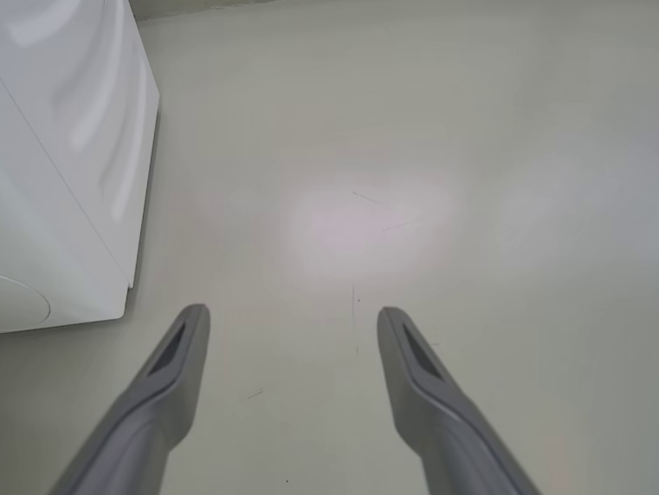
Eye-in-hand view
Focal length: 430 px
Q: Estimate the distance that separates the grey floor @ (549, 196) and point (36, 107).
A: 56.0 centimeters
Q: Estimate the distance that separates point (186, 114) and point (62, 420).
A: 50.5 centimeters
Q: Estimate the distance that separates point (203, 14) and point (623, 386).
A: 97.6 centimeters
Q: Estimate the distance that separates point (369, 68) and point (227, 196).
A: 37.3 centimeters
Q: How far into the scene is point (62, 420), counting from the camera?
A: 38.9 centimeters
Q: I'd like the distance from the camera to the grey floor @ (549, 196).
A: 56.8 centimeters
